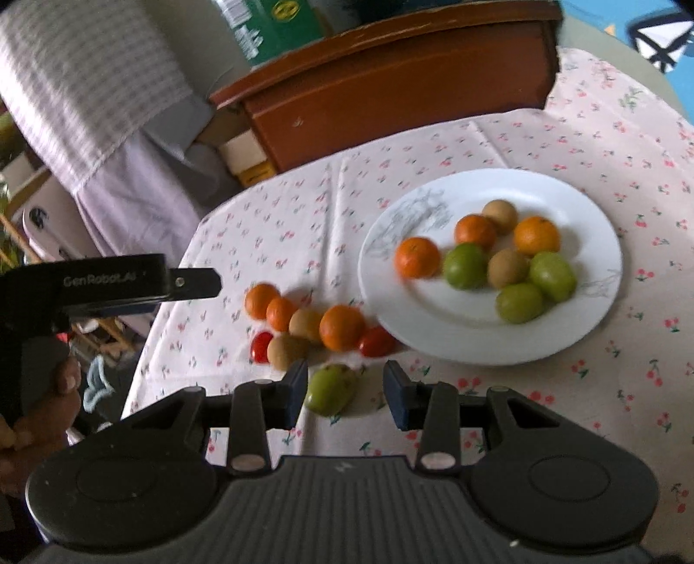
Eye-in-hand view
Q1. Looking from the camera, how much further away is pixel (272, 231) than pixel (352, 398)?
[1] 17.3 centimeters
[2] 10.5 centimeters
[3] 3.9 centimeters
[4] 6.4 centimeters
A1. 1

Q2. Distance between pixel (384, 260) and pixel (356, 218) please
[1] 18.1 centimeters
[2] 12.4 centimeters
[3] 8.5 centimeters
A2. 3

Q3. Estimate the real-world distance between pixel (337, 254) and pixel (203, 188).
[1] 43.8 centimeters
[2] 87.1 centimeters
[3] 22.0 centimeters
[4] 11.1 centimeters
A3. 1

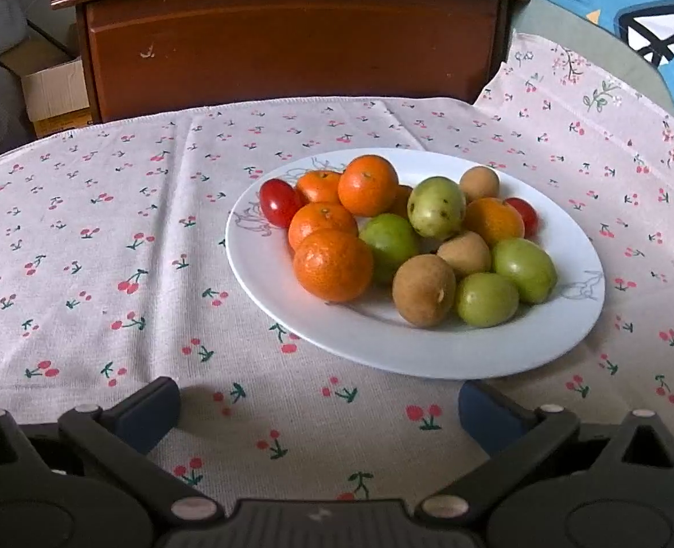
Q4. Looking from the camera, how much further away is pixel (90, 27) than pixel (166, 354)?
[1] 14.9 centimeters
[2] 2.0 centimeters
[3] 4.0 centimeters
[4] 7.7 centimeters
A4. 1

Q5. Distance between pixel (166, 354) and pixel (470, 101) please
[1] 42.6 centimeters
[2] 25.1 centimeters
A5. 1

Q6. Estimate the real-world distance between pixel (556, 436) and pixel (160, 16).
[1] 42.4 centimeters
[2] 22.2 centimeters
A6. 1

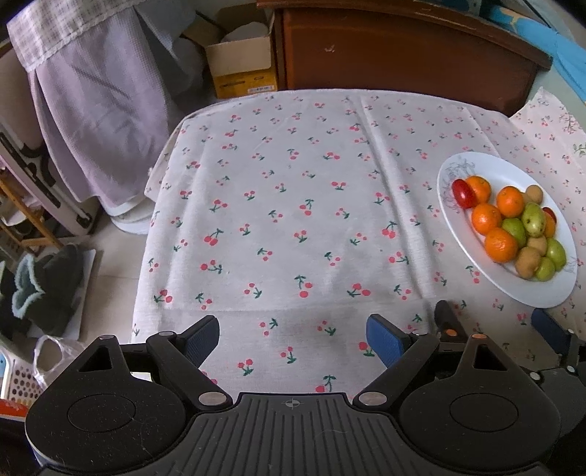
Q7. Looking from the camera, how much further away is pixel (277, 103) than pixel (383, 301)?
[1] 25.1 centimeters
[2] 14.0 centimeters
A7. 2

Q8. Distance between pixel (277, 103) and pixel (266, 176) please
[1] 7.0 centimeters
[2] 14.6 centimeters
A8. 2

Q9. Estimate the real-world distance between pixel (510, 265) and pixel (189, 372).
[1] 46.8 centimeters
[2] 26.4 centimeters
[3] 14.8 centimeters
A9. 2

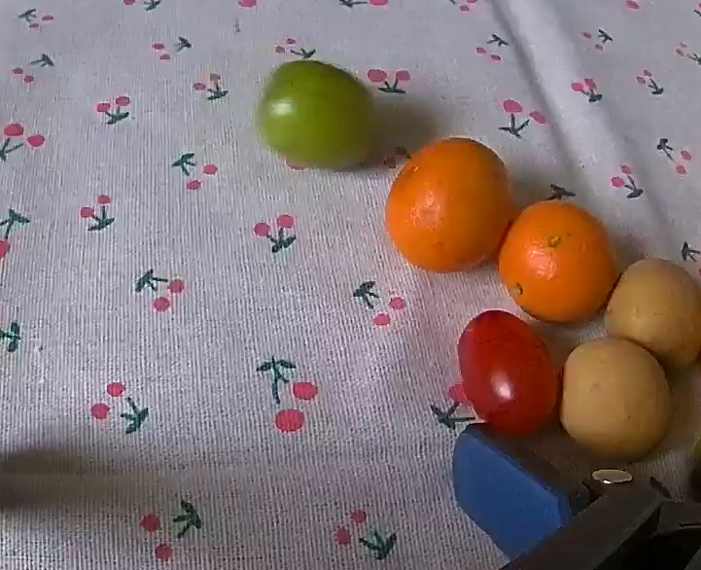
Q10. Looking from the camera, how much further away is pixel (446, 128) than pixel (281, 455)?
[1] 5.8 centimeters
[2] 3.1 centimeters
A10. 1

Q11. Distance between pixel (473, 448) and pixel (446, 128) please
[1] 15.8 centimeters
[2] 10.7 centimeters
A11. 2

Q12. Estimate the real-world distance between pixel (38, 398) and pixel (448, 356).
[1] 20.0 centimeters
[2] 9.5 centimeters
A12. 2

